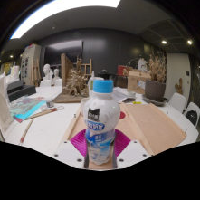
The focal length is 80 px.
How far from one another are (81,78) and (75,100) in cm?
27.4

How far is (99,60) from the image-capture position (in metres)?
2.342

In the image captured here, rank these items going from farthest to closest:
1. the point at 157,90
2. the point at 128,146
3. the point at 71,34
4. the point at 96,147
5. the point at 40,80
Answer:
the point at 40,80
the point at 71,34
the point at 157,90
the point at 96,147
the point at 128,146

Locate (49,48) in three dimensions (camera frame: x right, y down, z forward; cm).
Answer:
(-188.7, -189.7, 195.1)

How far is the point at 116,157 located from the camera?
2.60 inches

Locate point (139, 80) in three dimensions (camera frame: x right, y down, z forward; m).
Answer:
(0.492, -0.246, 0.870)

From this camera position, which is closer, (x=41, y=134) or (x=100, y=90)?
(x=100, y=90)

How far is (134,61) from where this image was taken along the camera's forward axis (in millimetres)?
2407

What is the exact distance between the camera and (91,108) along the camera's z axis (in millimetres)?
93

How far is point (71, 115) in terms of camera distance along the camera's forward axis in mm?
400

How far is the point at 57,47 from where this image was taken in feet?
6.550

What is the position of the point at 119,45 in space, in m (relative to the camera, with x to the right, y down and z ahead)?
(0.652, -1.875, 2.198)

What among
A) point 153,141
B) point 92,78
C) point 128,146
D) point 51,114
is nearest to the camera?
point 128,146

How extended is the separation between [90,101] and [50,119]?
1.148 feet

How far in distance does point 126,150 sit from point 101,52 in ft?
8.945

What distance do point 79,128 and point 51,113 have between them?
222 mm

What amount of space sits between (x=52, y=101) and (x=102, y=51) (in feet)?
7.982

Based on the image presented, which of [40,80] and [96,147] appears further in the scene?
[40,80]

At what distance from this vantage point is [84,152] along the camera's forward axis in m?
0.077

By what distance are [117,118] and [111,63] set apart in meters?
2.635

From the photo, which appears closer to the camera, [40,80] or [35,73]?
[35,73]

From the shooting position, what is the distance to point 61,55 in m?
0.541

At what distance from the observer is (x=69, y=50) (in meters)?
2.092
